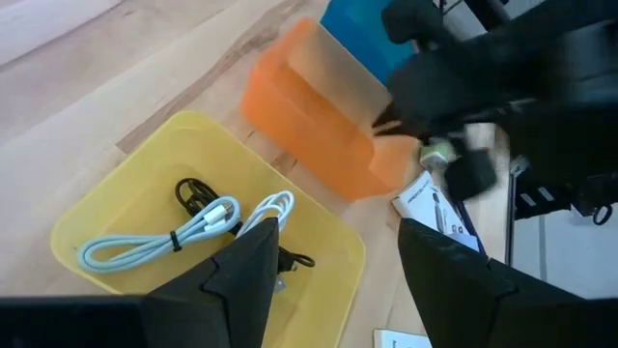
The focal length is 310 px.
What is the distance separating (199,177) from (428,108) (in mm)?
198

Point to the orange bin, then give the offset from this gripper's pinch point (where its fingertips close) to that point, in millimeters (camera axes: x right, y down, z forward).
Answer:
(381, 160), offset (81, -40, 295)

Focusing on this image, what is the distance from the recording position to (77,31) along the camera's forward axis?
0.891 ft

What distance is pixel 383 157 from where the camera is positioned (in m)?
0.41

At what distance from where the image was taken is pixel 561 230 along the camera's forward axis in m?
2.72

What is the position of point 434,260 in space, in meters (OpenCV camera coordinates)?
(0.032, 0.022, 0.081)

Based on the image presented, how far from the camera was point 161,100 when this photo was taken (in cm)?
28.9

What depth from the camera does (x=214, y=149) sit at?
0.856ft

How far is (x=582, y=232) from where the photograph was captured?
2.92m

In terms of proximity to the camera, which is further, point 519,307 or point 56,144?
point 56,144

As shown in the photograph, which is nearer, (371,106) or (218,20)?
(218,20)

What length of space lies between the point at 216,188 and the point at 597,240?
400.3cm

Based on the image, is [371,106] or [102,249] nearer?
[102,249]

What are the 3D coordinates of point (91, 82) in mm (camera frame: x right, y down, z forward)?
(-186, -80, 262)

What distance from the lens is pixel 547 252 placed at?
2.45m

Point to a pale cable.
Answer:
(164,237)

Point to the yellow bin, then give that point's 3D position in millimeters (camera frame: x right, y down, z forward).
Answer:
(126,184), at (-131, 5, 219)

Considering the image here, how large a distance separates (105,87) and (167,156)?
80 mm

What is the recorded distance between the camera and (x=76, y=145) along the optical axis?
23.8 cm

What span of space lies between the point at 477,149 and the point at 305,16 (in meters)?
0.32

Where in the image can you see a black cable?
(193, 193)
